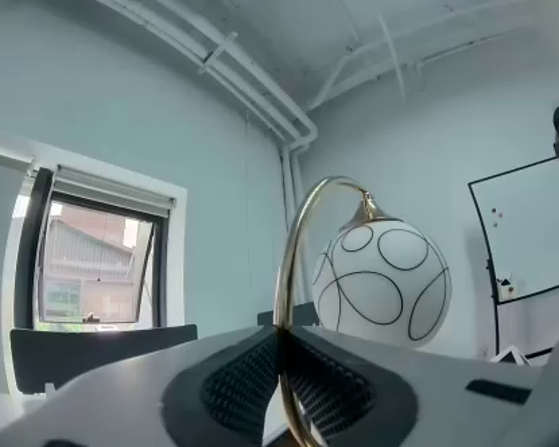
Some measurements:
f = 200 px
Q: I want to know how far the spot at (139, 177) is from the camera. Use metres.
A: 0.960m
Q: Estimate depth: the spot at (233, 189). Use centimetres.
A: 150.7cm
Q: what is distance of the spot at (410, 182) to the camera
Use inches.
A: 68.1in
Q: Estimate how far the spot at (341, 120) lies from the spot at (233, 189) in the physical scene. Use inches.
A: 65.7in
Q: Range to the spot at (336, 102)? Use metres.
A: 2.370m
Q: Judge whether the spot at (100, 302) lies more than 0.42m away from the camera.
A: yes
